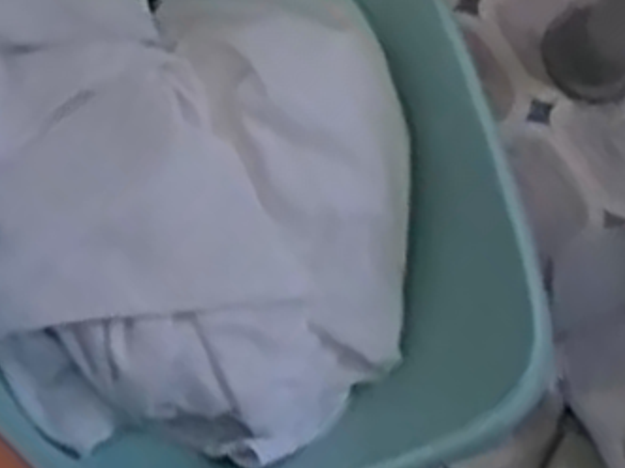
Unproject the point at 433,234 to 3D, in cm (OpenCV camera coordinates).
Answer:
(6.1, 0.0, 74.8)

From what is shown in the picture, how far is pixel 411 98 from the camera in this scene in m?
0.762

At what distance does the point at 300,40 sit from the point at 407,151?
8.0 centimetres

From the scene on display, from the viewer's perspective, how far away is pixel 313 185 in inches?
30.06

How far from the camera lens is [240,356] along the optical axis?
74.7 cm

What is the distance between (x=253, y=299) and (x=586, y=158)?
0.701 feet

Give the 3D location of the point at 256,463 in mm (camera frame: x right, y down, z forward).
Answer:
(-28, 116, 750)

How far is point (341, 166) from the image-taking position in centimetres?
76.5

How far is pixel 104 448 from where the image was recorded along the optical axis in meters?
0.772

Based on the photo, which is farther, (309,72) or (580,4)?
(580,4)

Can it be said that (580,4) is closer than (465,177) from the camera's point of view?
No

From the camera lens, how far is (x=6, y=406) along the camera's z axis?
786 mm

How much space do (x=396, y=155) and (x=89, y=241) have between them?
0.165 m

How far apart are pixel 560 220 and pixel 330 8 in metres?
0.174

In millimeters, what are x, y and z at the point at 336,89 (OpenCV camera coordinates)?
(12, -74, 760)

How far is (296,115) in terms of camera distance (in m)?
0.760

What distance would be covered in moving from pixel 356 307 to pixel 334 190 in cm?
6.2

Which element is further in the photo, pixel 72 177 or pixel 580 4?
pixel 580 4

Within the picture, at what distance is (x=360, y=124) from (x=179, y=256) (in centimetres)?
11.6

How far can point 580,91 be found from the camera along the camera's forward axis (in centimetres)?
84.6

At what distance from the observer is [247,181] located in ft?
2.475
